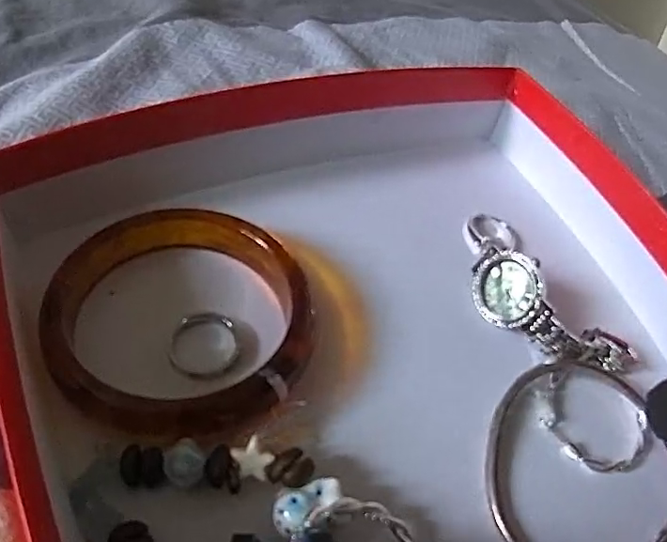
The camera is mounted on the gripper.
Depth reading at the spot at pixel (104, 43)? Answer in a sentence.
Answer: From the lens, the spot at pixel (104, 43) is about 10.5 inches away.
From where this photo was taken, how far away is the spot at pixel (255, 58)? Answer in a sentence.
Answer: The spot at pixel (255, 58) appears at a camera distance of 10.2 inches.
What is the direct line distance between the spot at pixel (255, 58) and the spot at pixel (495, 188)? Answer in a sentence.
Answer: Measured point to point, the spot at pixel (255, 58) and the spot at pixel (495, 188) are 4.9 inches apart.
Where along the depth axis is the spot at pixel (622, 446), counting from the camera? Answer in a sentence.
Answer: In camera coordinates, the spot at pixel (622, 446) has a depth of 6.2 inches.
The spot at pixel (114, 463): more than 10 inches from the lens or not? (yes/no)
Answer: no
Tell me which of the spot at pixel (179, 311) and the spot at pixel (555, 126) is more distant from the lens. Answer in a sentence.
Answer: Of the spot at pixel (179, 311) and the spot at pixel (555, 126), the camera is farther from the spot at pixel (555, 126).
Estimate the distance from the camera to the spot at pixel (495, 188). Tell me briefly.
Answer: The spot at pixel (495, 188) sits 8.9 inches from the camera.
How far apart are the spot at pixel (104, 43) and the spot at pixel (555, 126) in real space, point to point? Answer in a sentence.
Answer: The spot at pixel (555, 126) lies at a distance from the spot at pixel (104, 43) of about 8.5 inches.
